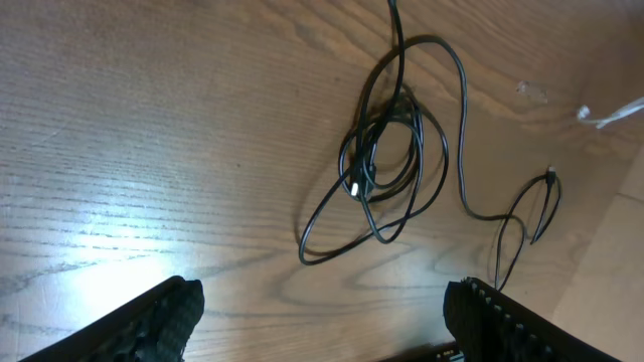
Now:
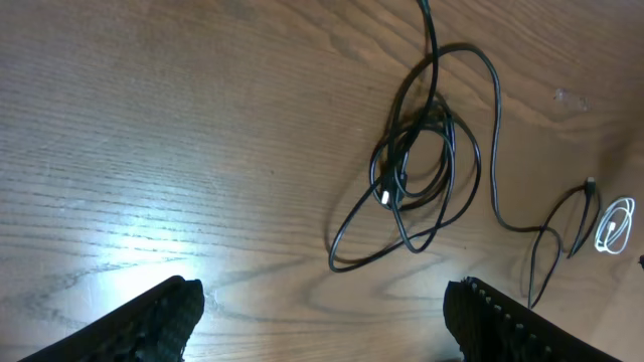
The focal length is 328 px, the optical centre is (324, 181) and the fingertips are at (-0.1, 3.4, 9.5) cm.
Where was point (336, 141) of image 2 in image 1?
[304, 133]
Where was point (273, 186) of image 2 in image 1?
[239, 179]
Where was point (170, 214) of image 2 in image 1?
[131, 210]
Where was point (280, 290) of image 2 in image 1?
[250, 284]
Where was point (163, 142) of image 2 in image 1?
[120, 135]
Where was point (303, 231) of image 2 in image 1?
[273, 225]
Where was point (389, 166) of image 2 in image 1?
[358, 158]
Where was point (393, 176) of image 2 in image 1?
[362, 168]
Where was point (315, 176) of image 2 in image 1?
[283, 169]
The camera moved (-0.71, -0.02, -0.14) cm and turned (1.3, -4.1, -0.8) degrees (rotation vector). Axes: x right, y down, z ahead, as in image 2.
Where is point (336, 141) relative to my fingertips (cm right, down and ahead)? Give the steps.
Match in image 1: (304, 133)
Lens distortion: small
Without the rotation = (304, 133) rotated by (-1.3, 4.1, 0.8) degrees = (328, 141)
Shift in x = 328 − 336 = -8 px, too small to triangulate
Depth by eye ≈ 27.9 cm
Right of the camera = (x − centre x) × depth / focal length = (336 − 324) × 27.9 / 328 = 1.0 cm
Down from the camera = (y − centre y) × depth / focal length = (141 − 181) × 27.9 / 328 = -3.4 cm
Offset = (right, down, depth) − fingertips = (1.0, -3.4, 27.9) − (-0.1, 3.4, 9.5) = (1.1, -6.8, 18.4) cm
Is that point where the fingertips would close? no
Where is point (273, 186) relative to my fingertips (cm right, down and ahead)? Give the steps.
Match in image 1: (239, 179)
Lens distortion: small
Without the rotation = (239, 179) rotated by (-1.3, 4.1, 0.8) degrees = (264, 185)
Shift in x = 264 − 273 = -9 px, too small to triangulate
Depth by eye ≈ 26.8 cm
Right of the camera = (x − centre x) × depth / focal length = (273 − 324) × 26.8 / 328 = -4.2 cm
Down from the camera = (y − centre y) × depth / focal length = (186 − 181) × 26.8 / 328 = 0.4 cm
Offset = (right, down, depth) − fingertips = (-4.2, 0.4, 26.8) − (-0.1, 3.4, 9.5) = (-4.1, -3.0, 17.3) cm
Is that point where the fingertips would close? no
